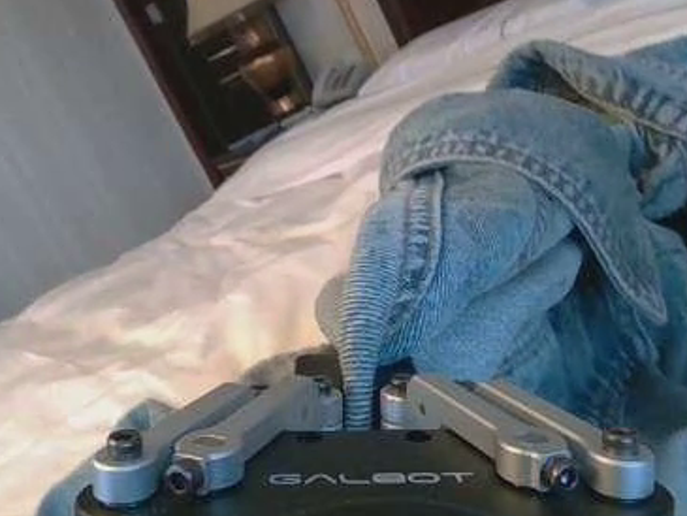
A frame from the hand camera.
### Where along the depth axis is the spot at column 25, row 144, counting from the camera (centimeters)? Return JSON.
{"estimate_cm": 337.6}

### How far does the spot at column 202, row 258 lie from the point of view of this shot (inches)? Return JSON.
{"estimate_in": 48.8}

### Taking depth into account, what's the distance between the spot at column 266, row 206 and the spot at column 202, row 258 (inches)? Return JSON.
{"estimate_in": 8.6}

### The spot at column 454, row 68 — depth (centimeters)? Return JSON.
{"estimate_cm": 134.3}

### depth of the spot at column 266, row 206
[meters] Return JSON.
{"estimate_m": 1.412}

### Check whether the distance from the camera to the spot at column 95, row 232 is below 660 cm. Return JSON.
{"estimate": true}

